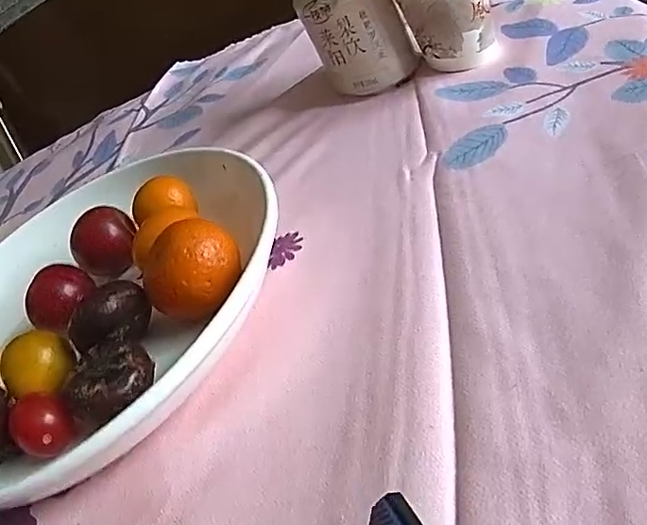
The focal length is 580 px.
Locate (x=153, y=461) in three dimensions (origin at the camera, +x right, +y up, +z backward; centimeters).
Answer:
(-6.6, -7.9, -21.4)

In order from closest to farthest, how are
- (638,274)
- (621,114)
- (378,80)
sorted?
1. (638,274)
2. (621,114)
3. (378,80)

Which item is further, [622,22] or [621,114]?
[622,22]

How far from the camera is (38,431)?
8.25 inches

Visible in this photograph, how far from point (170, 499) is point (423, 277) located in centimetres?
13.3

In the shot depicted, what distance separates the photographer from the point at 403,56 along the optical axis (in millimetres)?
379

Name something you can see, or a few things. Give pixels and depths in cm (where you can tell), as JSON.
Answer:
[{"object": "white bowl", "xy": [254, 207]}, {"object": "drink can", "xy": [350, 23], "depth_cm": 35.6}]

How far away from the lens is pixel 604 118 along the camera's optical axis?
0.260 metres

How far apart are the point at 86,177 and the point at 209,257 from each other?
0.981 ft

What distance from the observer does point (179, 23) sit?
1078mm

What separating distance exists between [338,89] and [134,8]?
85.0 cm

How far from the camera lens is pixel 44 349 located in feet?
0.778

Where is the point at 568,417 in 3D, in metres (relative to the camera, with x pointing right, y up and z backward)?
(0.078, -0.044, -0.165)

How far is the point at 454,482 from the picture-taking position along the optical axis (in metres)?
0.165

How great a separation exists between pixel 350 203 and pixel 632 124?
0.151m

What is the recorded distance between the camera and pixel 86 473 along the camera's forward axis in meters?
0.193

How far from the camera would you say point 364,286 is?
0.815ft
